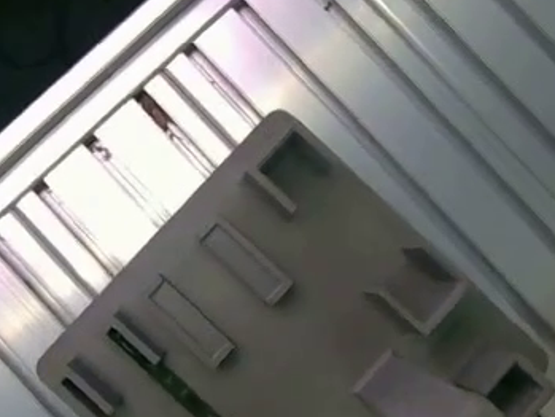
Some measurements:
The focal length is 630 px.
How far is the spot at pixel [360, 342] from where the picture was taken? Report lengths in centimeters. 35.8
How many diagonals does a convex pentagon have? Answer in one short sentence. A convex pentagon has five diagonals.
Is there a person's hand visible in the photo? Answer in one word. No
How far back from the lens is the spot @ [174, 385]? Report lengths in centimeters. 34.3
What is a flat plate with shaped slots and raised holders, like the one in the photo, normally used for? Holding parts in place
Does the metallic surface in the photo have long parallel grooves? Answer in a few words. Yes, it does
